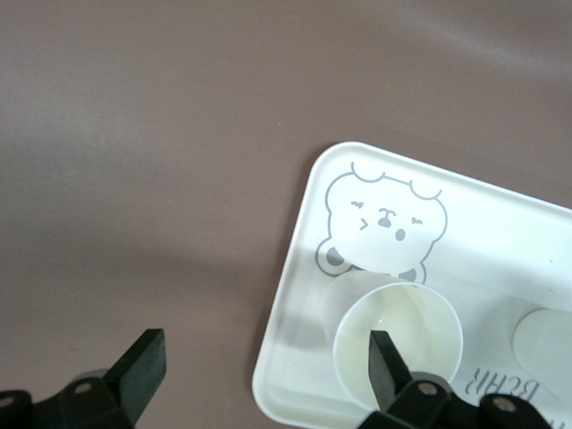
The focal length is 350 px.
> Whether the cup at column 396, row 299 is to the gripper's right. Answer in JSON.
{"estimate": true}
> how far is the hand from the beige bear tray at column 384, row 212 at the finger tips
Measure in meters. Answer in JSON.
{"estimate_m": 0.155}
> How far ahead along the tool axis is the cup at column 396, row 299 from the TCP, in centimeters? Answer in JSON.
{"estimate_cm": 10.8}
